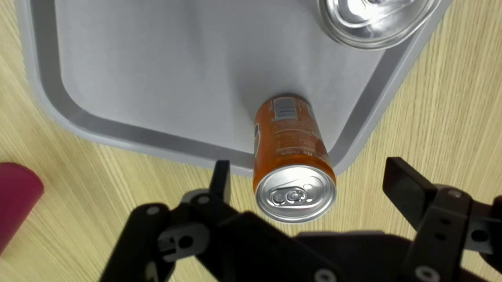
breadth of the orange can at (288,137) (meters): 0.053
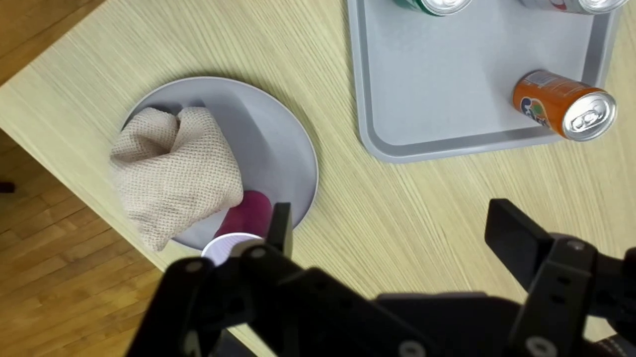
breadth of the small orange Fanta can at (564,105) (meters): 0.060
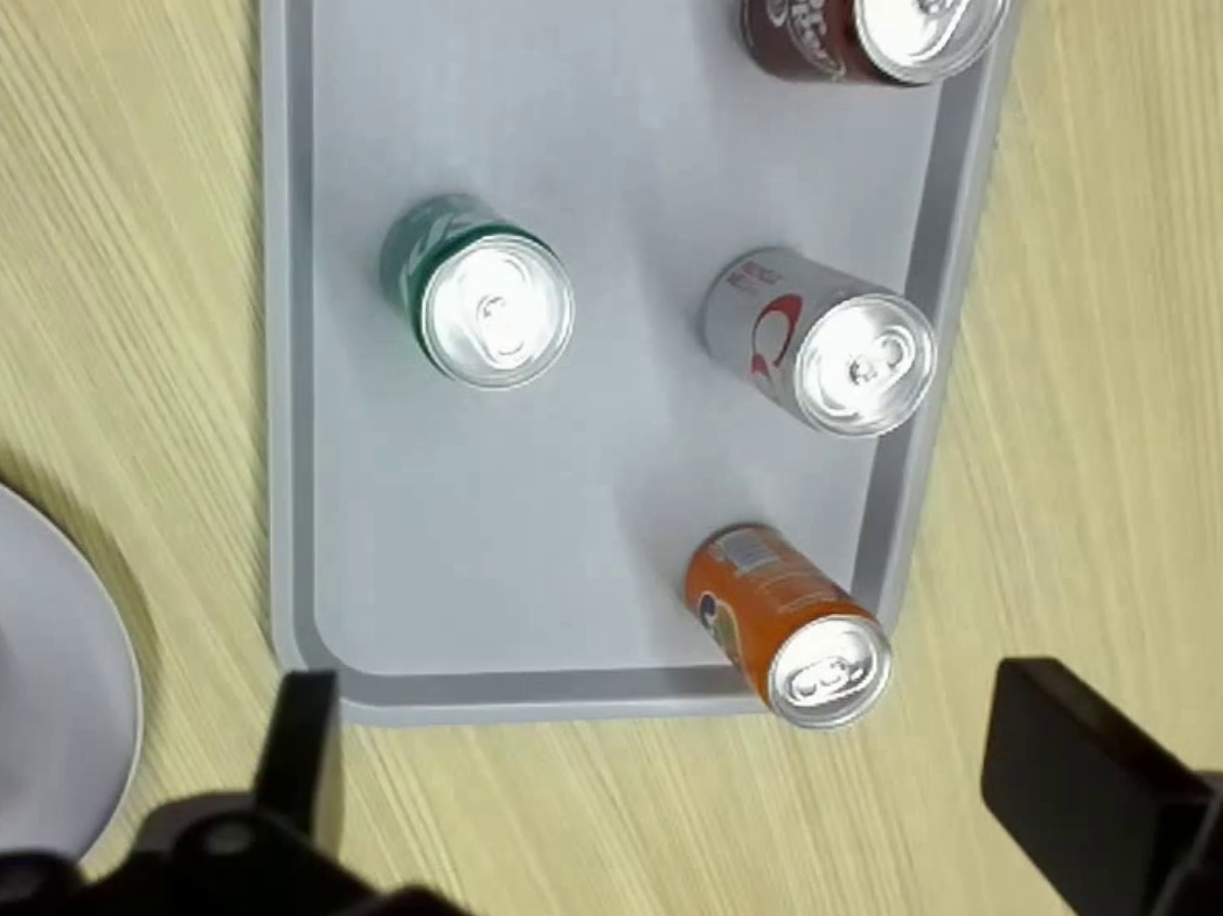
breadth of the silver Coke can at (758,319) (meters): 0.055
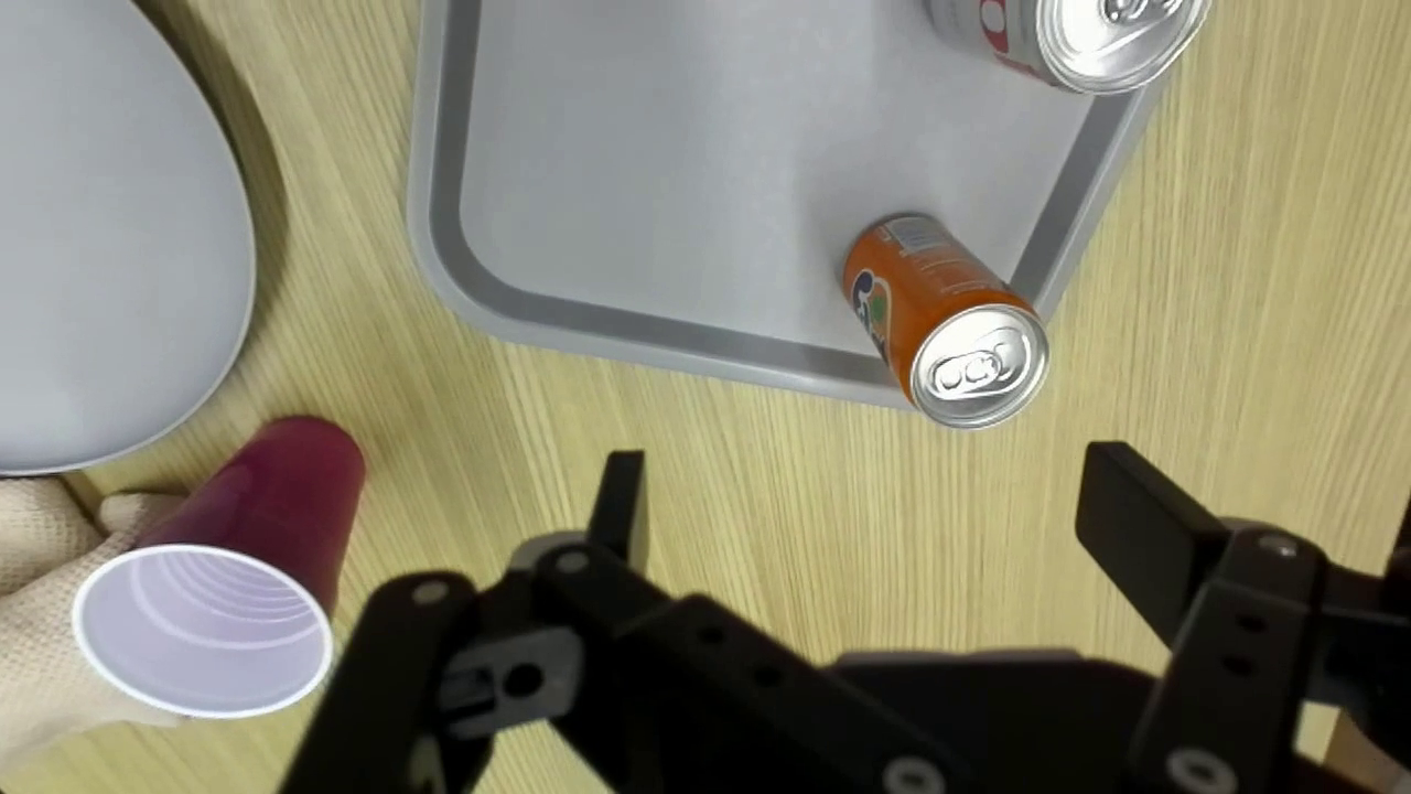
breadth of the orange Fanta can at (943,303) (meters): 0.054
